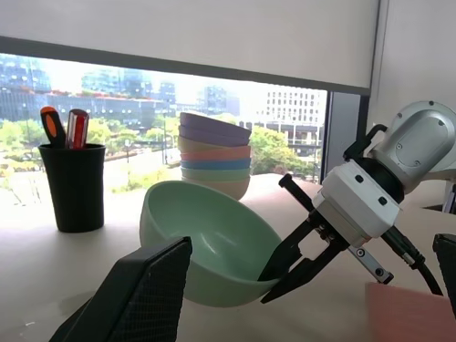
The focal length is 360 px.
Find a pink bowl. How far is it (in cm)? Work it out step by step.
Location: (239, 152)
Edge pixels: (182, 159), (250, 151)
Apparent size = sqrt((250 - 182)**2 + (159 - 151)**2) = 68 px
Actual size ~ 12.1 cm
Distance = focal length * actual size / apparent size = 360 * 12.1 / 68 = 64.1 cm
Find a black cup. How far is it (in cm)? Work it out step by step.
Location: (78, 182)
Edge pixels: (71, 149), (73, 232)
Apparent size = sqrt((73 - 71)**2 + (232 - 149)**2) = 83 px
Actual size ~ 11.8 cm
Distance = focal length * actual size / apparent size = 360 * 11.8 / 83 = 51.2 cm
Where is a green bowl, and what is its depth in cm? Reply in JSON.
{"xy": [235, 242], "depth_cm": 34.8}
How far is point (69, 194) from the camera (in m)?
0.494
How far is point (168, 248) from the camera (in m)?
0.089
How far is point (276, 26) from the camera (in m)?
0.928
